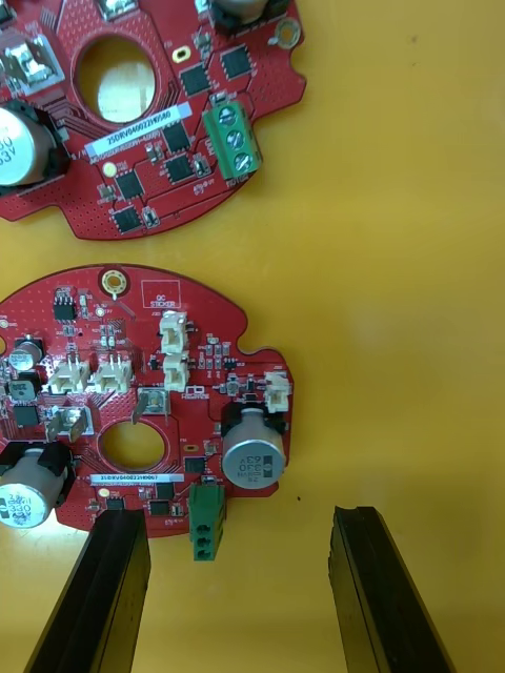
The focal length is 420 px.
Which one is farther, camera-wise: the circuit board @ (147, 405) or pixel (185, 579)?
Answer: pixel (185, 579)
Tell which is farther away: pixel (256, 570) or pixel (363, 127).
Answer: pixel (256, 570)
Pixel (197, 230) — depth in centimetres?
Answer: 11.3
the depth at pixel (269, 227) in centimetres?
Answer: 11.4
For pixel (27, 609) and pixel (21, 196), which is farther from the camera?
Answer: pixel (27, 609)
